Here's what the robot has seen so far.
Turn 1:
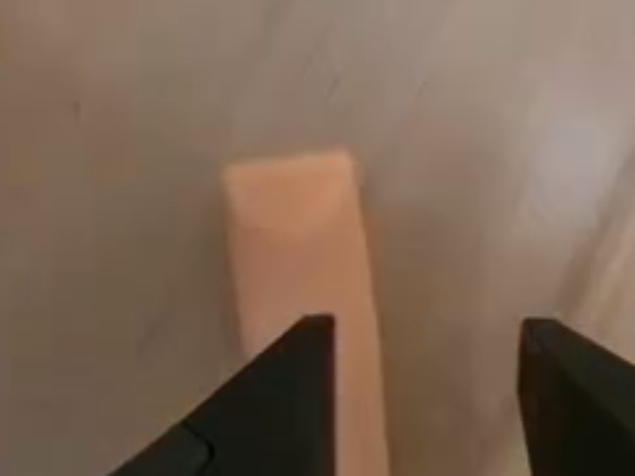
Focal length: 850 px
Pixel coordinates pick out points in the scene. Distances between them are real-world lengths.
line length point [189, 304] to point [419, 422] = 1.5 in.
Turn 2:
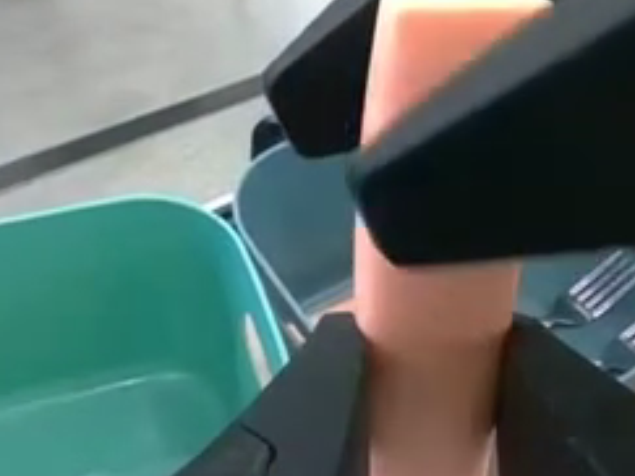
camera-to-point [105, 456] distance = 17.3 in.
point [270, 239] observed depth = 18.2 in.
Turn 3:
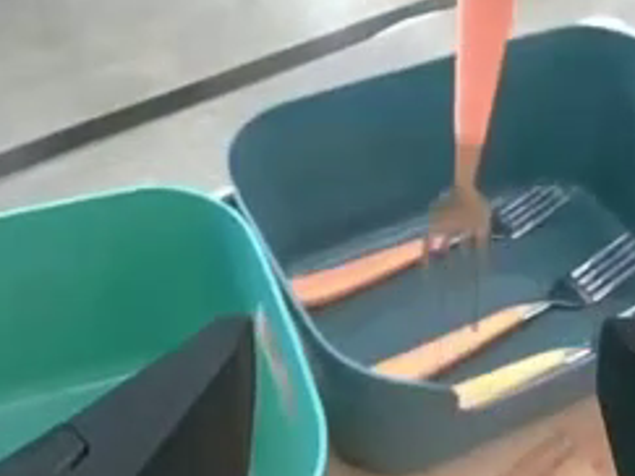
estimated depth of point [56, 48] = 81.9 in.
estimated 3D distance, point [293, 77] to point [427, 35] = 15.0 in.
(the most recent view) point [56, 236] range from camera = 15.7 in.
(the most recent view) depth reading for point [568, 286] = 20.1 in.
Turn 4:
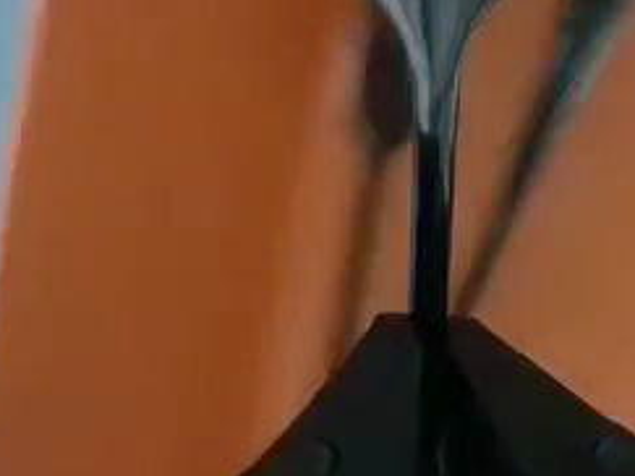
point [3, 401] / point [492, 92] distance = 6.3 in.
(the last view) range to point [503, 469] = 2.9 in.
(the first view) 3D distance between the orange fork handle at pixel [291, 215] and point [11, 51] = 1.9 in.
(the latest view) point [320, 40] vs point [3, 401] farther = Point [320, 40].
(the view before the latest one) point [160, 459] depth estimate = 2.8 in.
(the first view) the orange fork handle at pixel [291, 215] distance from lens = 4.9 in.
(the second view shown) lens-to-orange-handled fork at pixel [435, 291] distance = 3.7 in.
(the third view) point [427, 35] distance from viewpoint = 84.0 in.
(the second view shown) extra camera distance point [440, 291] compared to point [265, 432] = 0.8 in.
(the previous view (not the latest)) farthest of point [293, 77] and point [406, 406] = Point [293, 77].
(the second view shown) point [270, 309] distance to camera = 14.6 in.
